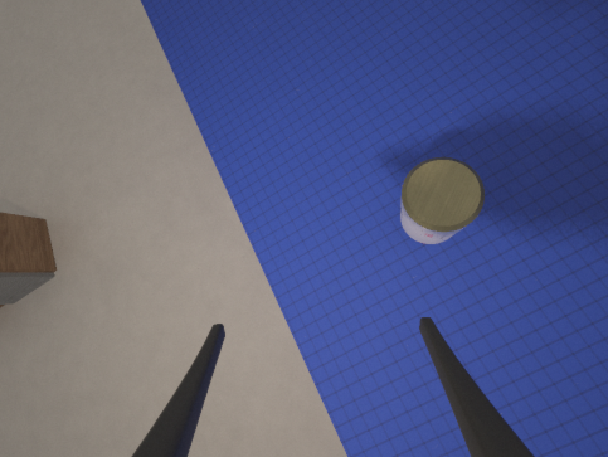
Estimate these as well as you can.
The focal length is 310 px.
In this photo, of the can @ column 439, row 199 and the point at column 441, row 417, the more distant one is the point at column 441, row 417.
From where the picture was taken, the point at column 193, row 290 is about 1176 millimeters away.
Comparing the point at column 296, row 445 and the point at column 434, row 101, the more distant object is the point at column 296, row 445.
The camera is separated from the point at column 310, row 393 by 1000 millimeters.
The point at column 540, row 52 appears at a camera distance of 355 millimeters.
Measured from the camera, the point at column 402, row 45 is 408 millimeters away.
